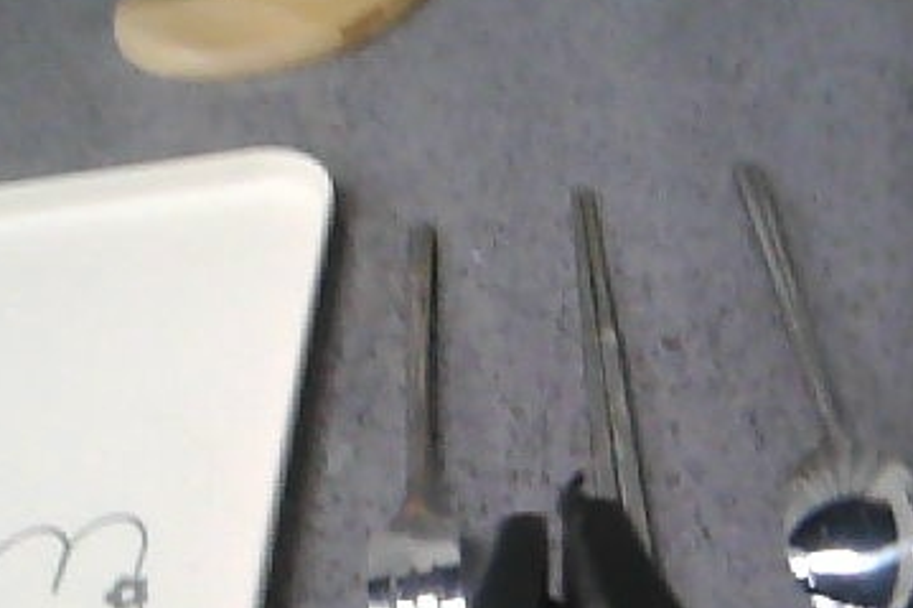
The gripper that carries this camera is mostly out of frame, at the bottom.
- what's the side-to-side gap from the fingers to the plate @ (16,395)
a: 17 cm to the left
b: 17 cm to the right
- a
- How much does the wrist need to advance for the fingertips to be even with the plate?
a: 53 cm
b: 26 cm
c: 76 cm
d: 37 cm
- b
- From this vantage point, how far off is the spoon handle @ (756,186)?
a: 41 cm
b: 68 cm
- a
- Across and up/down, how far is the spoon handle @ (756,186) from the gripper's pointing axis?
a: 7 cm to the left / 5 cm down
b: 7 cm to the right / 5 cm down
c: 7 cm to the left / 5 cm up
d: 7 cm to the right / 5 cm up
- b
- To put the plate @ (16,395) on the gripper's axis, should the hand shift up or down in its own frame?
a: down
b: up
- a
